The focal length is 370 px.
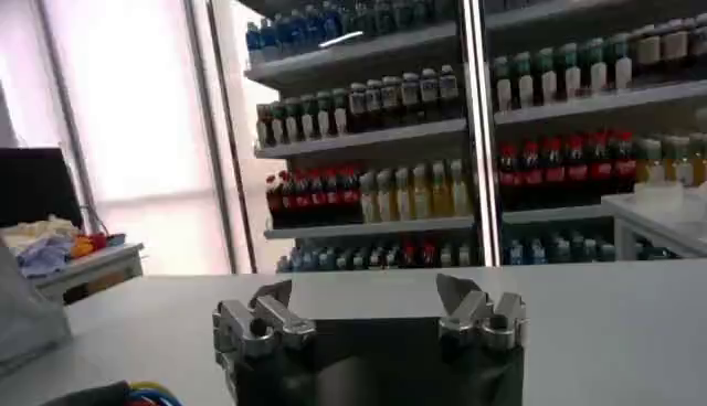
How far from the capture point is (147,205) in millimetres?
2604

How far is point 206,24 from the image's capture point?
2231 mm

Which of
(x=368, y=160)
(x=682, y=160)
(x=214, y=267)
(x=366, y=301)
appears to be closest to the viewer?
(x=366, y=301)

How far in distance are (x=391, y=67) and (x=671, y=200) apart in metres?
1.100

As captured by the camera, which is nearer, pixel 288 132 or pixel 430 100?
pixel 430 100

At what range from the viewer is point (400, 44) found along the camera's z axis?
1384 millimetres

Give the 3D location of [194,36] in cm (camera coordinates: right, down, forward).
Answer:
(-100.5, -107.0, 223.9)

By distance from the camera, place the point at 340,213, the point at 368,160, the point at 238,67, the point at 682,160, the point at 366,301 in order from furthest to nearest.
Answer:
1. the point at 238,67
2. the point at 368,160
3. the point at 340,213
4. the point at 682,160
5. the point at 366,301

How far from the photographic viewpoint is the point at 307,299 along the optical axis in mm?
614

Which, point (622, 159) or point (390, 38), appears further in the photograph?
point (390, 38)

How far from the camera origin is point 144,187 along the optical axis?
258.2 centimetres

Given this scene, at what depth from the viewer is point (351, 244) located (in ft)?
5.693

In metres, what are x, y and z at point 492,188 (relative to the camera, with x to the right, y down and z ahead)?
(0.449, -0.074, 1.220)

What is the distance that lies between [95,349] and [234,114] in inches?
74.68

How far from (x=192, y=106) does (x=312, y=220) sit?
4.460ft

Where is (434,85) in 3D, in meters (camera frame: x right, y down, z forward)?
(0.289, -0.469, 1.372)

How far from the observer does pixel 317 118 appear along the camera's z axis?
1528 millimetres

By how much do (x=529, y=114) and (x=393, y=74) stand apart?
0.634 meters

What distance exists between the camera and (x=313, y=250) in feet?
5.354

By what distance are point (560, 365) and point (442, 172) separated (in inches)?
42.41

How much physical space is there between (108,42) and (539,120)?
2722mm

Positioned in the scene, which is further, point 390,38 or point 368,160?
point 368,160

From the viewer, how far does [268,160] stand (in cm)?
219.3
